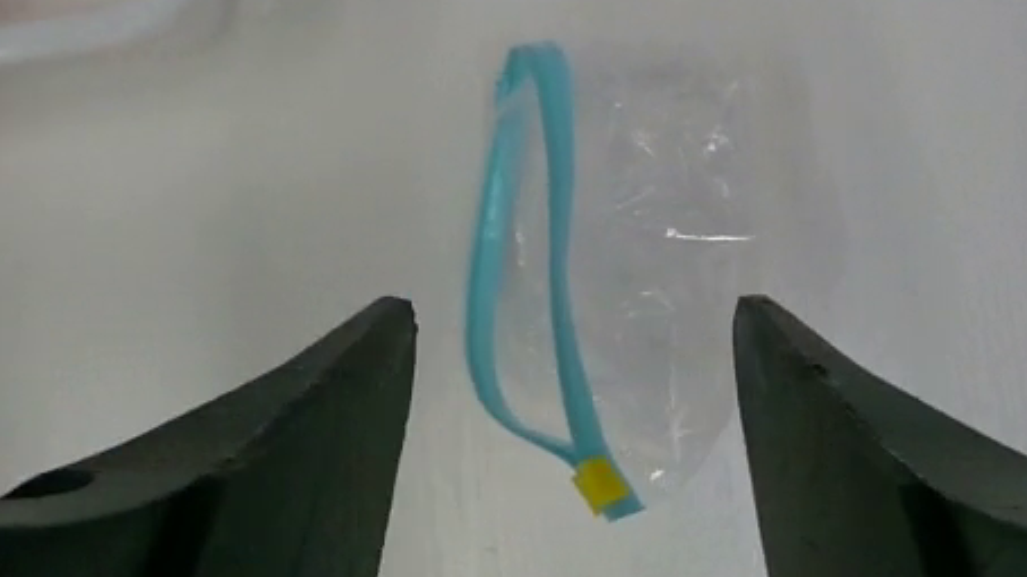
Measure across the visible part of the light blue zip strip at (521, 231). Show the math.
Actual size: about 16.0 cm
Edges: (500, 75), (551, 454)
Size in pixels = sqrt((551 - 500)^2 + (454 - 75)^2) = 382 px
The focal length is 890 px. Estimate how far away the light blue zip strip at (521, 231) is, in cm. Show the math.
Distance = focal length * actual size / size in pixels = 890 * 16.0 / 382 = 37.3 cm
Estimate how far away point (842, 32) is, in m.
0.39
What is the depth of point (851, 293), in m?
0.36
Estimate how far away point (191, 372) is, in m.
0.36
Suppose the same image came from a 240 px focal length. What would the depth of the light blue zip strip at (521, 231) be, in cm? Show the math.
Distance = focal length * actual size / size in pixels = 240 * 16.0 / 382 = 10.1 cm
